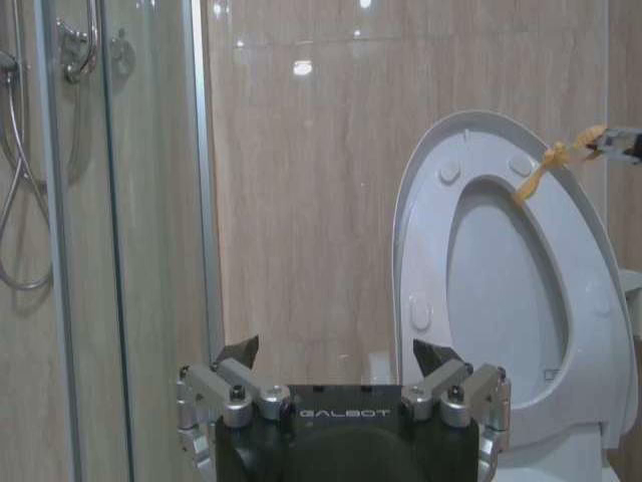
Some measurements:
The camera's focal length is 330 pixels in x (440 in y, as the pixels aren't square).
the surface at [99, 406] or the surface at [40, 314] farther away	The surface at [40, 314].
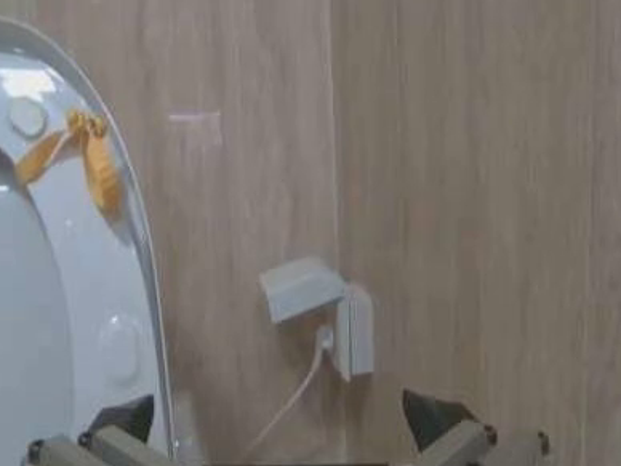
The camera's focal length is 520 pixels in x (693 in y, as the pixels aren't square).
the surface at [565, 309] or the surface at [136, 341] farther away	The surface at [136, 341].
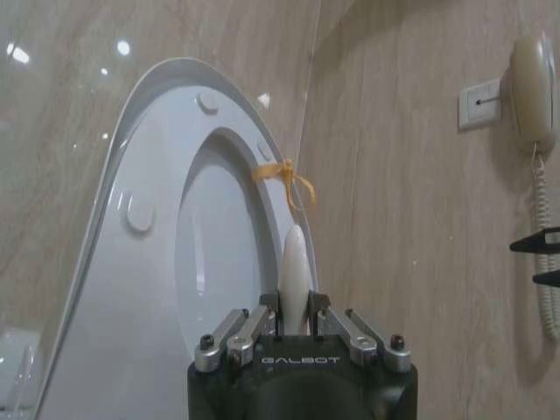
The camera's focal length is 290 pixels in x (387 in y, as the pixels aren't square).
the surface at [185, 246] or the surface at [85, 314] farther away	The surface at [185, 246].
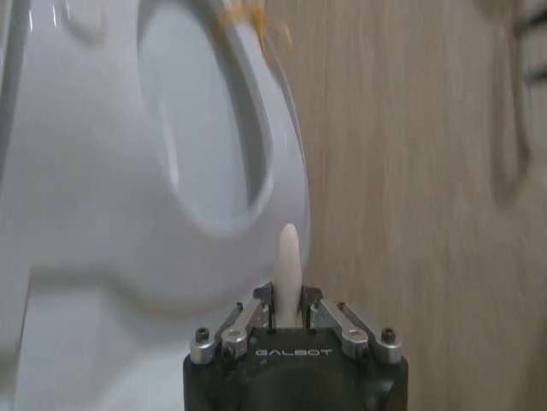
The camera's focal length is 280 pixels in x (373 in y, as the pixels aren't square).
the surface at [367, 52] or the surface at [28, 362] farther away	The surface at [367, 52].
